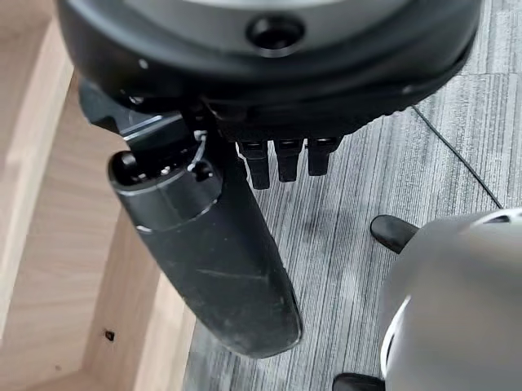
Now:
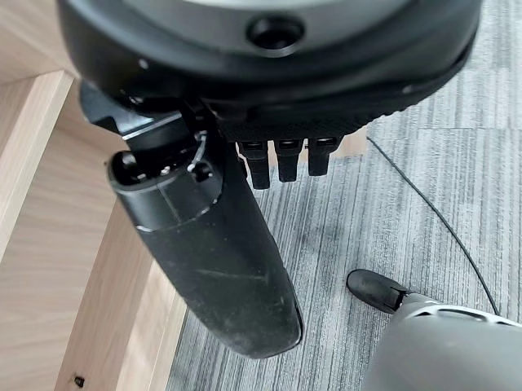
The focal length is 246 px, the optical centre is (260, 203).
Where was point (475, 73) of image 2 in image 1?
[508, 15]
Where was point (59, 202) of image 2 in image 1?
[76, 164]
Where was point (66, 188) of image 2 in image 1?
[82, 150]
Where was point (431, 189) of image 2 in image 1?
[458, 139]
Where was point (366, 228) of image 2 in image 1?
[388, 182]
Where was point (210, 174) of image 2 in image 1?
on the gripper
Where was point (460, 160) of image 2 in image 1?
[490, 107]
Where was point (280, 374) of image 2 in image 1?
hidden
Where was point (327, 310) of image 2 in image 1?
[347, 264]
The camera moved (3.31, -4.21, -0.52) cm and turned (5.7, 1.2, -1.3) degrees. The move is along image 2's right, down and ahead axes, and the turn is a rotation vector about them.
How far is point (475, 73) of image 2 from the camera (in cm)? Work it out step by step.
Same point in image 1: (508, 15)
Lens distortion: too large to triangulate
Depth by eye ≈ 56.8 cm
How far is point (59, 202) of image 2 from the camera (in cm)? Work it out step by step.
Same point in image 1: (76, 164)
Lens distortion: small
Without the rotation = (76, 164) rotated by (-5.7, -1.2, 1.3) degrees = (71, 184)
Parallax in y = 184 − 202 = -18 px
Pixels from centre = 184 − 203 = -19 px
Depth = (focal length × move down − pixels from centre × move ahead) ÷ parallax = (246 × (-4.21) − (-19) × (-0.52)) ÷ (-18) = (-1035.66 − 9.88) ÷ (-18) = -1045.54 ÷ (-18) = 58.1 cm
